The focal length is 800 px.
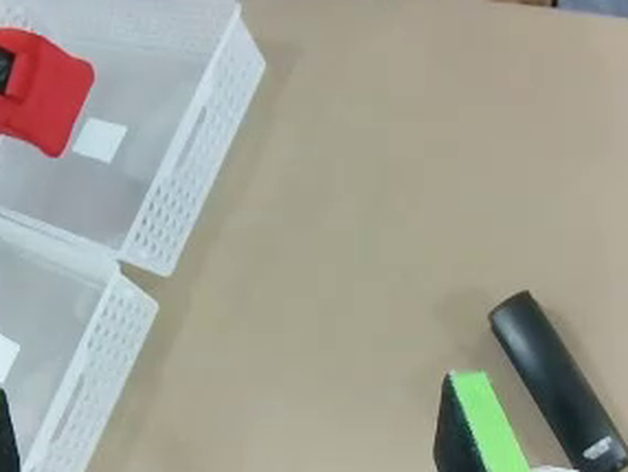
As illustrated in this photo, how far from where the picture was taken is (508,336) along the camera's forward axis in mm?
458

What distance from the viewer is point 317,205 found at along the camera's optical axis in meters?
0.572

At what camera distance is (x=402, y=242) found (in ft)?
1.762

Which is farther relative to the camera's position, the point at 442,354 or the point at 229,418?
the point at 229,418

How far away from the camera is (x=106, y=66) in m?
0.707

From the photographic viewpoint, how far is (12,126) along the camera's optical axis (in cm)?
50.6

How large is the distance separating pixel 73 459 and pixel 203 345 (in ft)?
0.415

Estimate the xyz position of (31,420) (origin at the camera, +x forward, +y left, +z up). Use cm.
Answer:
(59.5, 22.0, -15.0)

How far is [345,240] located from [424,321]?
0.083 m

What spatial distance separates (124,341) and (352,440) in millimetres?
178

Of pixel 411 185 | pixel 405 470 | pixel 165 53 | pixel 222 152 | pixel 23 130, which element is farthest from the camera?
pixel 165 53

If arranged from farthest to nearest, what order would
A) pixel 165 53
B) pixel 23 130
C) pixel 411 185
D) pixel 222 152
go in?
pixel 165 53, pixel 222 152, pixel 411 185, pixel 23 130

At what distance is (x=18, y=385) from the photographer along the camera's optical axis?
61.1 cm

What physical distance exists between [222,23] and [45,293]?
0.266 metres

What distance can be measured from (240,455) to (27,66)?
0.967ft

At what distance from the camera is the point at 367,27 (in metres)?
0.611

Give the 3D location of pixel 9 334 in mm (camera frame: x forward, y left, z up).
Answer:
(634, 253, -86)

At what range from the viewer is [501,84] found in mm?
551

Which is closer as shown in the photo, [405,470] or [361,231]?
[405,470]

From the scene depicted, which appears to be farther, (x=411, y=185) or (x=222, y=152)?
(x=222, y=152)

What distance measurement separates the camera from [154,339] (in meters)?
0.582

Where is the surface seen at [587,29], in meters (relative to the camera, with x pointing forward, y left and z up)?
(0.540, -0.200, 0.144)

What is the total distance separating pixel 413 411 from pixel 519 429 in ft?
0.223
